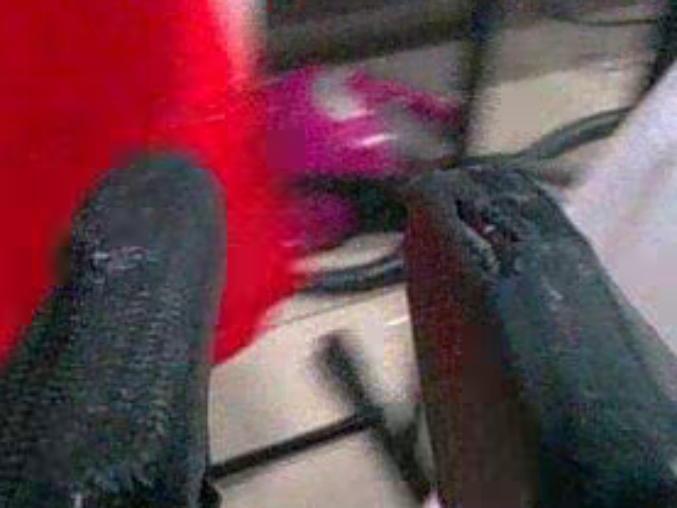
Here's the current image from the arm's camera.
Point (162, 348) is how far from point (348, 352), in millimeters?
Looks like 1035 mm.

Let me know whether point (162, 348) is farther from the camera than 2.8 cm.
yes

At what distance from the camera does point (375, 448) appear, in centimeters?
Close to 103.4 cm.

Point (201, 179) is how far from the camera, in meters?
Roughly 0.088 m.

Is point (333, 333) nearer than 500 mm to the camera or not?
no

